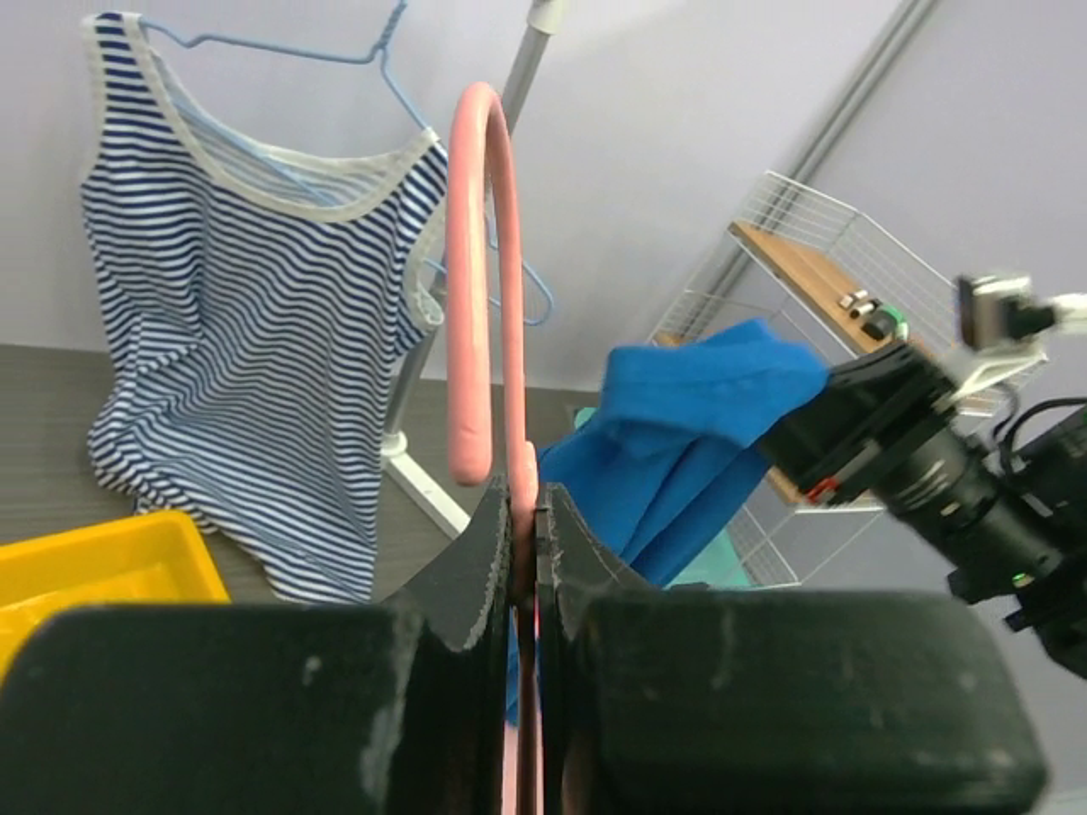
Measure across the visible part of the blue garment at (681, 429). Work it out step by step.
Physical size ≈ 11.4 cm
Edges: (606, 370), (755, 486)
Size in pixels = √((755 − 606)² + (486 − 370)²) = 189 px
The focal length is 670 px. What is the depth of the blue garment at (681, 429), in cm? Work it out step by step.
Distance from the camera = focal length × physical size / size in pixels = 670 × 11.4 / 189 = 40.4 cm
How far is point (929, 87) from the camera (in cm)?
87.8
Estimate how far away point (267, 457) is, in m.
0.676
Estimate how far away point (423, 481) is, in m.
0.812
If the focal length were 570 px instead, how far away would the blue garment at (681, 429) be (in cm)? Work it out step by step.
Distance from the camera = focal length × physical size / size in pixels = 570 × 11.4 / 189 = 34.4 cm
